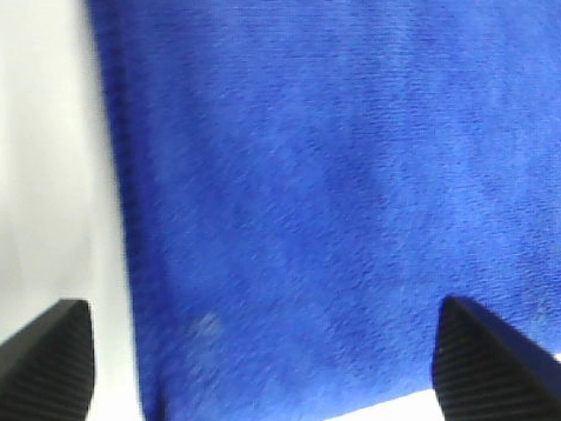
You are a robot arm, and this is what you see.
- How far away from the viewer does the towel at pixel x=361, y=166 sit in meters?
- about 0.168 meters
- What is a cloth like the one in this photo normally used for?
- Drying or wiping things
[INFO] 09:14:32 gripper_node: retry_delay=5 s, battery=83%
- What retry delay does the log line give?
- The retry delay is 5 s.
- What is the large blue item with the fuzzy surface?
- A piece of cloth, likely a towel
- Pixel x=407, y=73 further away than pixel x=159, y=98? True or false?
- true
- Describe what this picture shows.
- A blue, fuzzy cloth lies on a pale surface, with two dark gripper fingertips at the bottom corners.
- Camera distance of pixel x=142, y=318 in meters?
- about 0.151 meters
